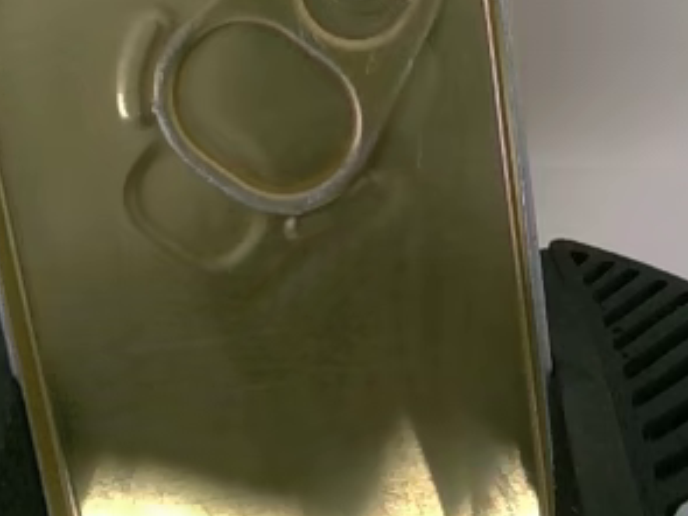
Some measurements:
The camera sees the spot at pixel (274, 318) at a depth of 9.3 centimeters.
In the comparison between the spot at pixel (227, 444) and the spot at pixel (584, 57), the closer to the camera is the spot at pixel (227, 444).
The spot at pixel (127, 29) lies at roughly 8.9 centimeters from the camera.
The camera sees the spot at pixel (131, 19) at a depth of 8.9 centimeters.
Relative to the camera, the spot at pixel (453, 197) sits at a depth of 9.1 centimeters.
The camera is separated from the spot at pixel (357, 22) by 8.9 centimeters.
